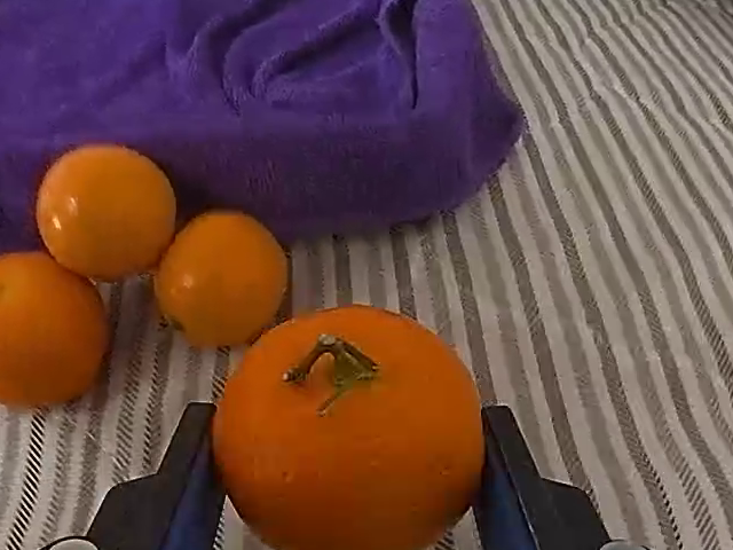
### What's the minimum gripper opening that fits around the orange seen at 349,448? [millimeters] Digits only.
40

### Which has the larger depth value, the orange seen at 349,448 or the purple towel?
purple towel

